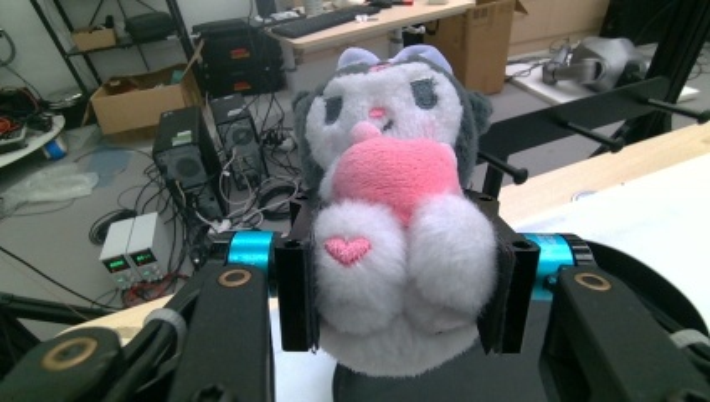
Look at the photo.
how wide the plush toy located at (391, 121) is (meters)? I'd put it at 0.034 m.
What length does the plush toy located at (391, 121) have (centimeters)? around 7.9 cm
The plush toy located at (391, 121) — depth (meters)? It's about 0.087 m away.
